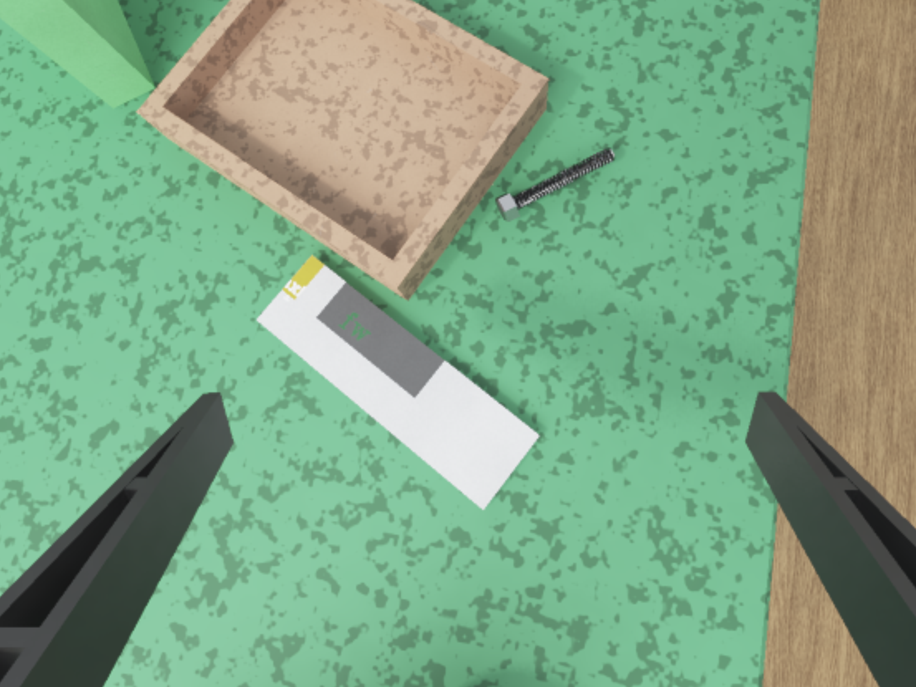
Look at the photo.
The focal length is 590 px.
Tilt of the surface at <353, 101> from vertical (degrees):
90
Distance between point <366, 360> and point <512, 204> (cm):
6.4
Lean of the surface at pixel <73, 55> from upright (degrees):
0
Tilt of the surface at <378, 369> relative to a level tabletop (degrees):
0
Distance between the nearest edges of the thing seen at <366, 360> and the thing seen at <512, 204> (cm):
4.5
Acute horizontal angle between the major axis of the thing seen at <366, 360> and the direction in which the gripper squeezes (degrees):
38
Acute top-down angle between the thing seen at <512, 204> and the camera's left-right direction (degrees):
27
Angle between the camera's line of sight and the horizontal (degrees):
80
